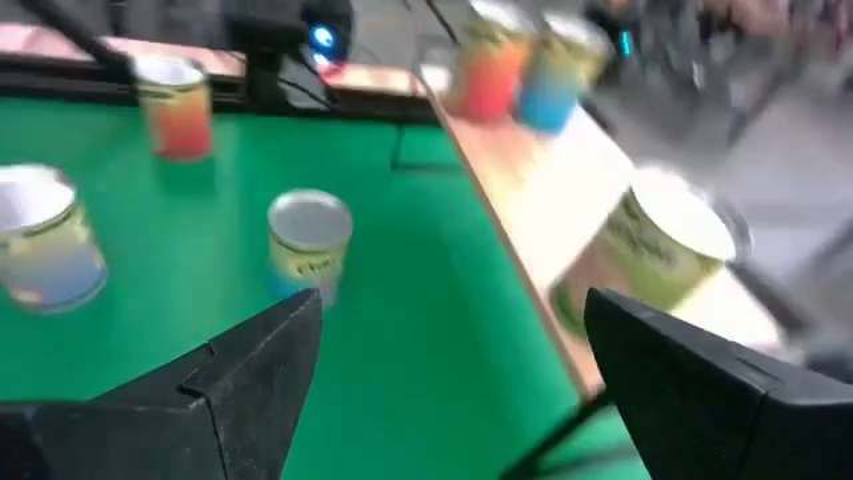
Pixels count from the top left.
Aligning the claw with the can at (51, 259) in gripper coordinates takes 28.4 centimetres left and 6.8 centimetres down.
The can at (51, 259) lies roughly 35.2 centimetres from the fingertips.
